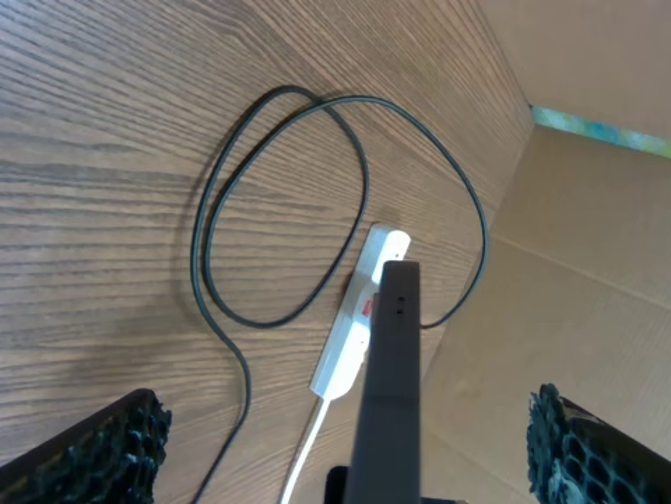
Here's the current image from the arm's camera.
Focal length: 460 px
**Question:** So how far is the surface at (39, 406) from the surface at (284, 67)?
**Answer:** 26.1 centimeters

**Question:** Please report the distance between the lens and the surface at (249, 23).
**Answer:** 27.9 centimeters

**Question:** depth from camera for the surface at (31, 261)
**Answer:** 23.7 centimeters

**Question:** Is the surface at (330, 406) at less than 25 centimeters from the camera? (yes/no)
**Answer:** no

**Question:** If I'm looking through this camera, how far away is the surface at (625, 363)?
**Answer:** 67.5 centimeters

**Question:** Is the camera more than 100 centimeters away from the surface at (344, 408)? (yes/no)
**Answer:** no

